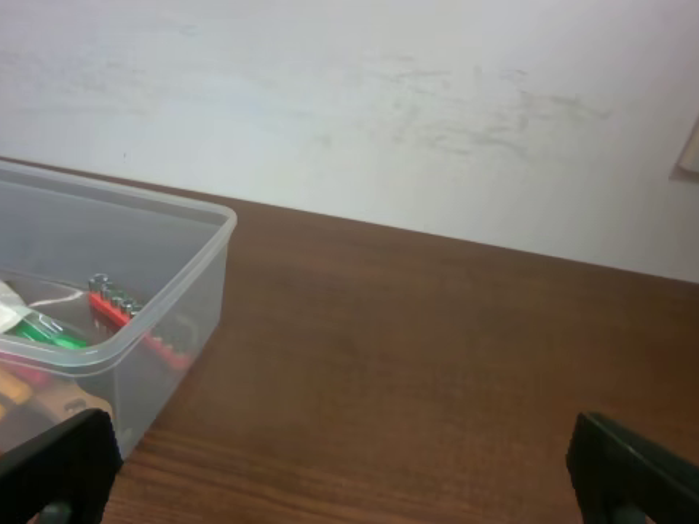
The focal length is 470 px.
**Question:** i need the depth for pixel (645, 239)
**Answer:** 24.0 inches

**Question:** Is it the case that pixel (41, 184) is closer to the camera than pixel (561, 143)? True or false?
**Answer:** true

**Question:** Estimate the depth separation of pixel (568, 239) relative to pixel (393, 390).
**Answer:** 10.1 inches

